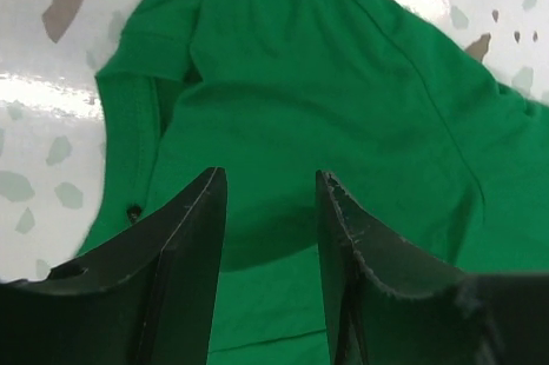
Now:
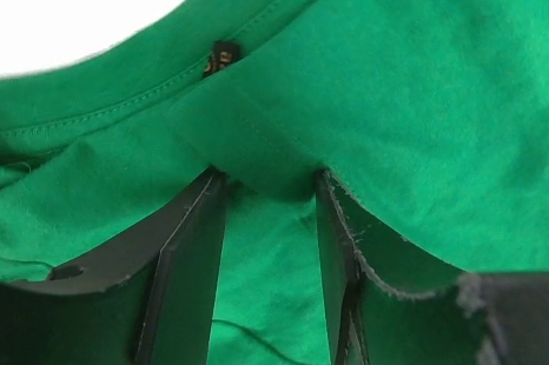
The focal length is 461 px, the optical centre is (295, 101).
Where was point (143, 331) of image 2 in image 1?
on the gripper
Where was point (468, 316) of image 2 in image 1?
on the gripper
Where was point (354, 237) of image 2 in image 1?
on the gripper
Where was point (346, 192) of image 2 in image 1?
on the gripper
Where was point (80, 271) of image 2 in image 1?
on the gripper
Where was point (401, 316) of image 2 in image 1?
on the gripper
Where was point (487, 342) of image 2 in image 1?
on the gripper
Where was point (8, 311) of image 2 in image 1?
on the gripper
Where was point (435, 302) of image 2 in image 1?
on the gripper
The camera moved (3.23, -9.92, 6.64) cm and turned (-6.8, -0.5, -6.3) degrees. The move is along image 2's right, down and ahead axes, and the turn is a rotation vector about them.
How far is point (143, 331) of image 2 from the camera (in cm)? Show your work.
Same point in image 1: it moves with the camera, so can't triangulate
Depth ≈ 6.4 cm
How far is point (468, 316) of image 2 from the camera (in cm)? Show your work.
Same point in image 1: it moves with the camera, so can't triangulate
Depth ≈ 3.4 cm
